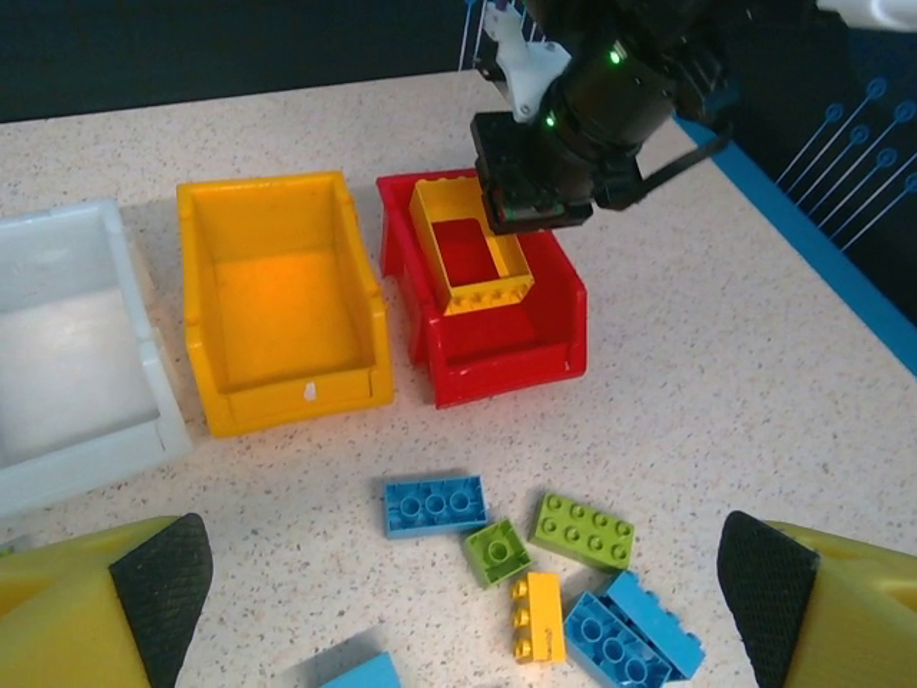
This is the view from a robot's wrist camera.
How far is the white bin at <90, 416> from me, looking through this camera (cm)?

37.2 centimetres or so.

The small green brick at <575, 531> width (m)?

It's about 0.034 metres across.

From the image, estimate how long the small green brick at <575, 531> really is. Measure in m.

My estimate is 0.063 metres.

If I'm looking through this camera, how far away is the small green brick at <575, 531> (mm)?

That's 361 millimetres.

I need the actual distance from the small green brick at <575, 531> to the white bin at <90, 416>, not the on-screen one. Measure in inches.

I get 13.1 inches.

